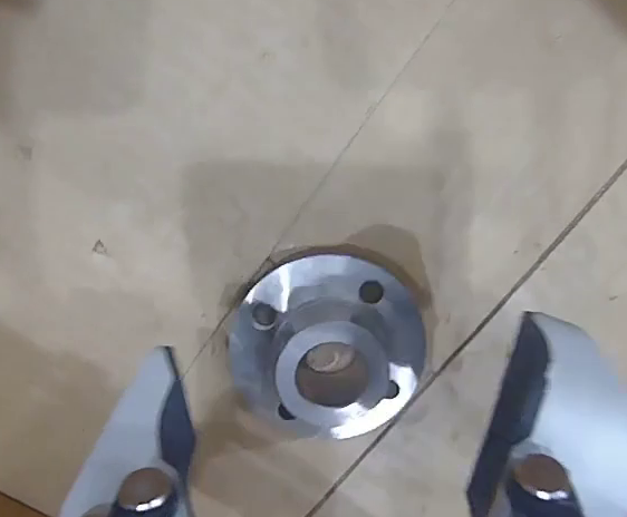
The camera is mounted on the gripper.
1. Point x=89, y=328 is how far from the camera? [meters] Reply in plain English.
The distance from the camera to point x=89, y=328 is 0.150 meters.
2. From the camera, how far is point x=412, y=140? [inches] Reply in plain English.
The estimated depth of point x=412, y=140 from the camera is 5.6 inches.
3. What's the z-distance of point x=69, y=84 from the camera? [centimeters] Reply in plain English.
The distance between the lens and point x=69, y=84 is 13.8 centimeters.
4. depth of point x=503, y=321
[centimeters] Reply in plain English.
Relative to the camera, point x=503, y=321 sits at a depth of 15.1 centimeters.
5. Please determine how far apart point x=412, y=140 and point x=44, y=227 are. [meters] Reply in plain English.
The actual distance between point x=412, y=140 and point x=44, y=227 is close to 0.097 meters.
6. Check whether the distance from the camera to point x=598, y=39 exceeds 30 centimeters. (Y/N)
N.
